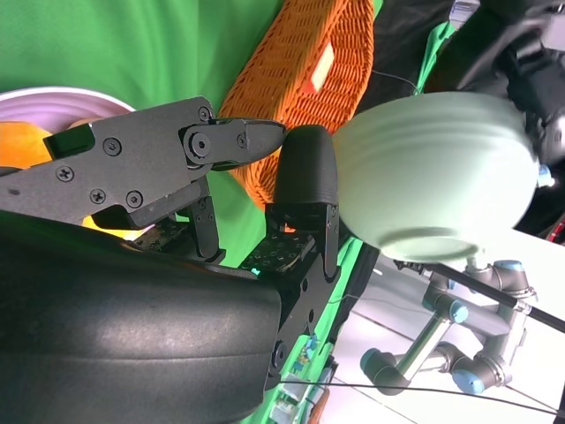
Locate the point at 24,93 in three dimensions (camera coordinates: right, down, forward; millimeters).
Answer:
(-135, -60, 173)

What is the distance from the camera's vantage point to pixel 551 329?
1.499m

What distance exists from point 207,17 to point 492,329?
5.183ft

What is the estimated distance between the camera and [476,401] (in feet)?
5.044

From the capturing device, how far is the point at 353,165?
1.007ft

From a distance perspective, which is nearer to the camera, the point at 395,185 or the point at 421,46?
the point at 395,185

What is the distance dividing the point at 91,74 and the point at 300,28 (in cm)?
20.4

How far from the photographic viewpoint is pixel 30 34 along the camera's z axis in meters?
0.187

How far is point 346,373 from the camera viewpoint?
165.0 cm

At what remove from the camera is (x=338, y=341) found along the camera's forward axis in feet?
5.566

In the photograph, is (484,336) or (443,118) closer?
(443,118)

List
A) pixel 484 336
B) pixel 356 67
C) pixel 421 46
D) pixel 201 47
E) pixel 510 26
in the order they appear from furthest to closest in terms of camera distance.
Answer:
pixel 484 336 → pixel 421 46 → pixel 356 67 → pixel 201 47 → pixel 510 26

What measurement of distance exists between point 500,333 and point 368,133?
4.835 feet

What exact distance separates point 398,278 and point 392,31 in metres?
0.982

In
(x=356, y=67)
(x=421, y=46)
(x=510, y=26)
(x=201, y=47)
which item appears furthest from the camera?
(x=421, y=46)

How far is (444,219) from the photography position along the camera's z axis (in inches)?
11.35

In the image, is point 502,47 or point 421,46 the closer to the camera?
point 502,47

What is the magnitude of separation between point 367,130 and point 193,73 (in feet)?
0.532

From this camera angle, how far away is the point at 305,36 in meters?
0.326

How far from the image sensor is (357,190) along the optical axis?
0.309 m

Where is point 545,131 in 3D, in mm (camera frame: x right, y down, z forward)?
(204, -64, 269)

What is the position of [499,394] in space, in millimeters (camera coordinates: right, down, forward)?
(928, 807, 1490)

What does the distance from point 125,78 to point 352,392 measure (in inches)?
69.23
